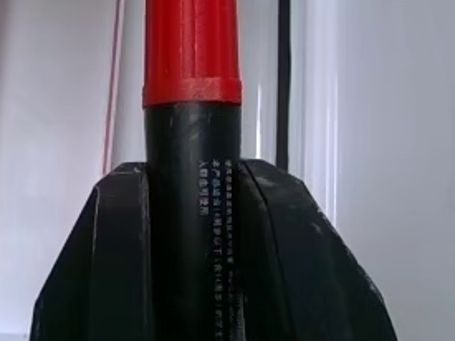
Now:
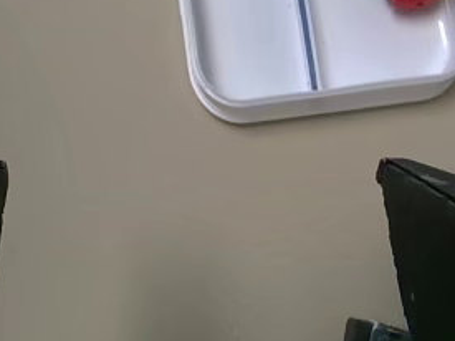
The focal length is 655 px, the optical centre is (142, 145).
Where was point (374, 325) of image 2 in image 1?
out of view
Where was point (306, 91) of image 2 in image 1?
out of view
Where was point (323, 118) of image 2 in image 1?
out of view
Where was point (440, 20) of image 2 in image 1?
out of view
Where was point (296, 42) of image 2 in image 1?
out of view
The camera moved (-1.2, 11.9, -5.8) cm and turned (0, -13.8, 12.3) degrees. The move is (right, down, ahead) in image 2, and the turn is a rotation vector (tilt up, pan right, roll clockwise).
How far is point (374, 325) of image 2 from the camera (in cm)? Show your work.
Match in image 1: out of view, so can't triangulate
Depth by eye ≈ 18.3 cm
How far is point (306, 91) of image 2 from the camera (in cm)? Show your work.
Match in image 1: out of view, so can't triangulate
Depth by eye ≈ 20.0 cm
